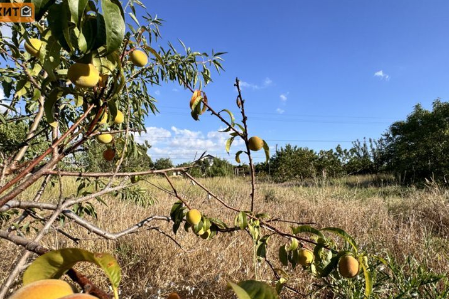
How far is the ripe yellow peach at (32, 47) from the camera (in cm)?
54.8
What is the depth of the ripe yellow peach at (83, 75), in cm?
48.1
